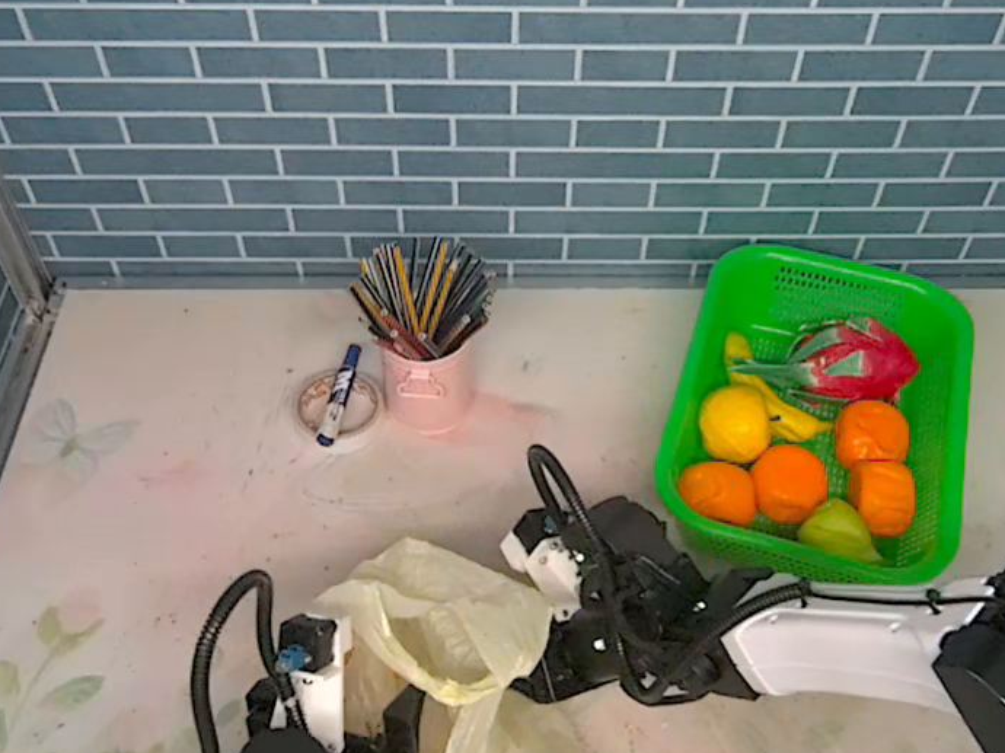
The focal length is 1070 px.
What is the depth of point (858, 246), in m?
1.24
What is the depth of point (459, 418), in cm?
110.2
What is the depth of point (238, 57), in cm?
104.4
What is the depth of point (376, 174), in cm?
115.0
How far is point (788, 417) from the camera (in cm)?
107.4
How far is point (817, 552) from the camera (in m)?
0.94
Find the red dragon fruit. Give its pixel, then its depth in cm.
(844, 360), 106.8 cm
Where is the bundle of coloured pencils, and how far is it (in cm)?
(426, 300), 105.6 cm
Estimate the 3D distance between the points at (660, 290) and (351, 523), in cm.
46.5
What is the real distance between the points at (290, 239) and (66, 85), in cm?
28.2
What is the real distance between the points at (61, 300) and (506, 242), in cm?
51.2
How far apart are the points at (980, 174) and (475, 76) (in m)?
0.56
